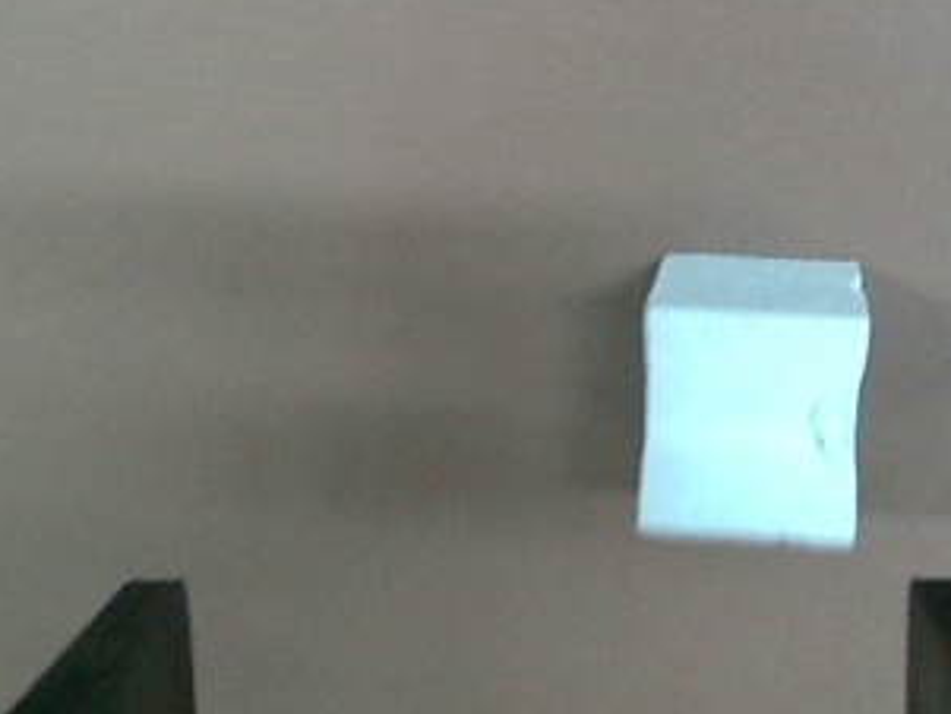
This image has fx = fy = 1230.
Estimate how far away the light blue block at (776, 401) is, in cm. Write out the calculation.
Physical size: about 5.0 cm
Opposite edges: (648, 395), (856, 405)
Size in the image = sqrt((856 - 648)^2 + (405 - 395)^2) = 208 px
Depth = focal length * physical size / size in the image = 1230 * 5.0 / 208 = 29.6 cm
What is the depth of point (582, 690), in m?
0.401
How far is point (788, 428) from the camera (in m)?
0.295
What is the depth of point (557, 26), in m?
0.363
